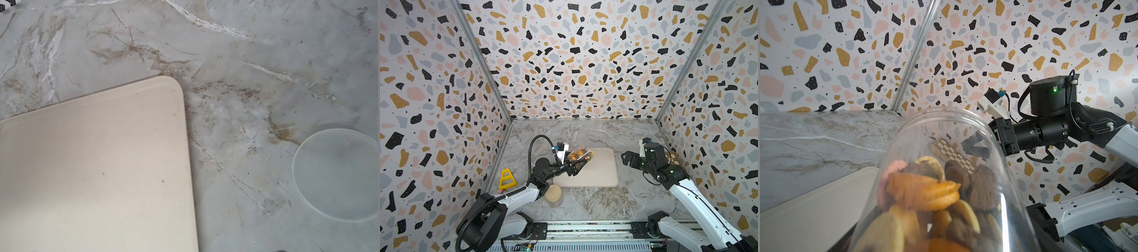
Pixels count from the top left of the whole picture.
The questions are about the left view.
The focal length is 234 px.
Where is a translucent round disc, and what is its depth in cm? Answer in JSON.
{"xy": [345, 176], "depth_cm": 22.9}
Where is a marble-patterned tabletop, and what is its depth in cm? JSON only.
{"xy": [261, 32], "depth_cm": 30.5}
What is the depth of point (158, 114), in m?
0.329
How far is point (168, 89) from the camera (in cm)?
33.3
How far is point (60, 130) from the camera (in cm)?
39.4
